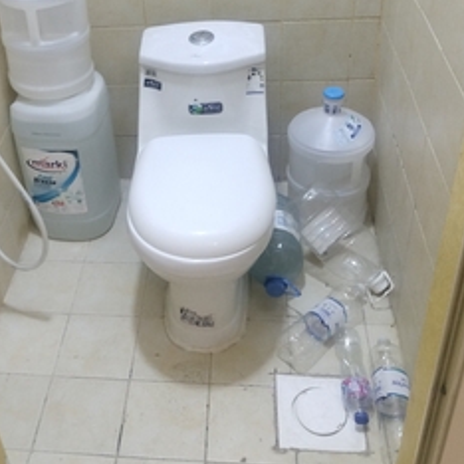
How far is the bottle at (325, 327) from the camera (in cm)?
180.2
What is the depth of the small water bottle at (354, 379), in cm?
164.5
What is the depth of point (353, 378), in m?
1.611
